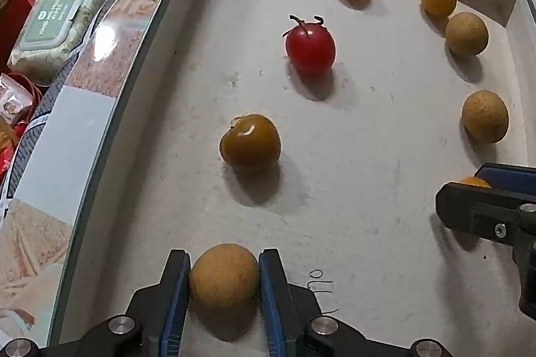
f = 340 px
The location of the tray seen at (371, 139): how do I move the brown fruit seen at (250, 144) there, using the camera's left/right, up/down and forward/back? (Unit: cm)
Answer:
right: 5.5 cm, then up: 0.4 cm, then forward: 1.9 cm
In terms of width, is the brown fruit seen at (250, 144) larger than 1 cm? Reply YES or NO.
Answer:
YES
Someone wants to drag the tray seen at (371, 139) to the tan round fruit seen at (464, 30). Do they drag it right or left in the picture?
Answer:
right
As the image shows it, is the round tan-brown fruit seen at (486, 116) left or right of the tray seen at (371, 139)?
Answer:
right
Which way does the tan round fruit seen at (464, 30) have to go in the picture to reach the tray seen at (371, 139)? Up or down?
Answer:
down
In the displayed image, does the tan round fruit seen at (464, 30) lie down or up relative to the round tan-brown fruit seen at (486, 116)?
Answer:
up
